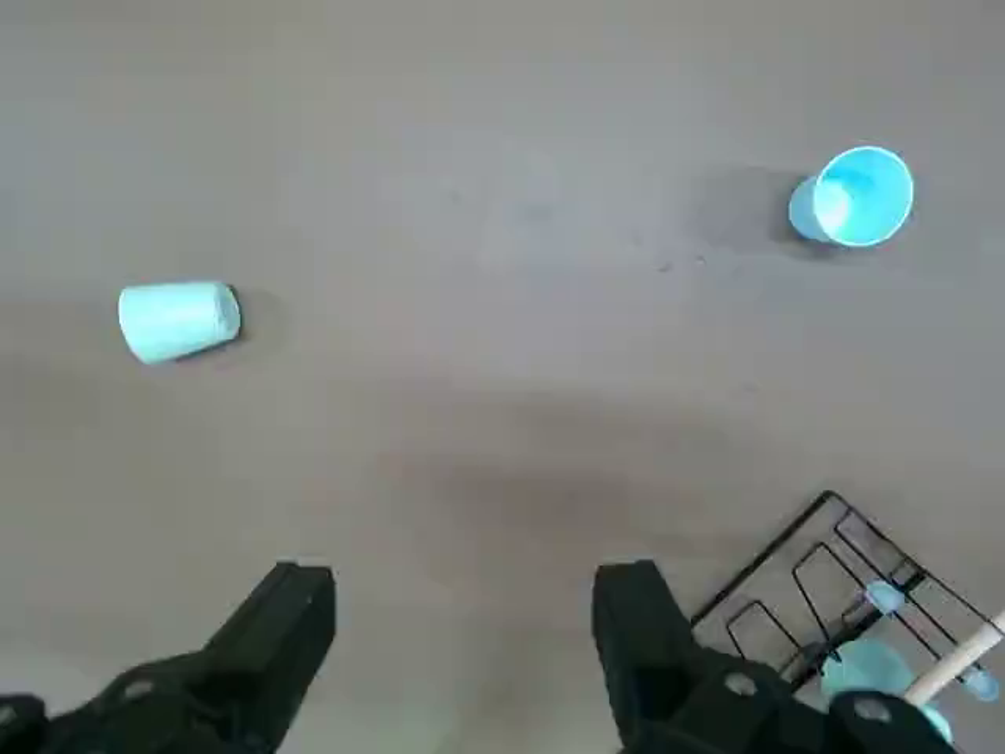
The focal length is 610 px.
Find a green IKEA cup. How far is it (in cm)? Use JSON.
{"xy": [178, 319], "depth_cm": 55.1}
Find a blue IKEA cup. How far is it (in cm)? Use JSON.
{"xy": [851, 197], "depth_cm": 53.1}
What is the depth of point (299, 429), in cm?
62.1
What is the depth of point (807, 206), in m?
0.511
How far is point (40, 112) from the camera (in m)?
0.585
